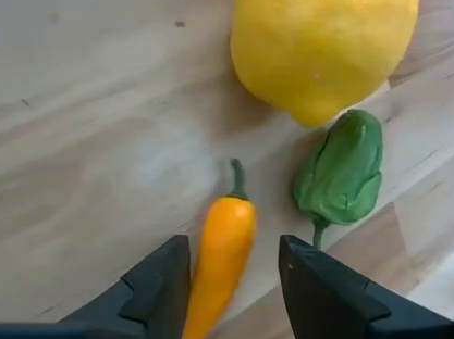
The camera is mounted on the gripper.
gripper close to the large yellow lemon: should it move right or left to back off?
=> Left.
In this photo, would you say the small green pepper is down or up from the slim orange chili?
=> Up.
Which side of the image would the slim orange chili move toward on its way to the large yellow lemon, the left or the right?
=> Right.
If the large yellow lemon at <323, 42> marks the destination, how far should the small green pepper at <342, 173> travel left/right, up/down and forward/back as the camera sees it? No need to be exact.
=> Left by 2cm / up by 3cm / back by 3cm.
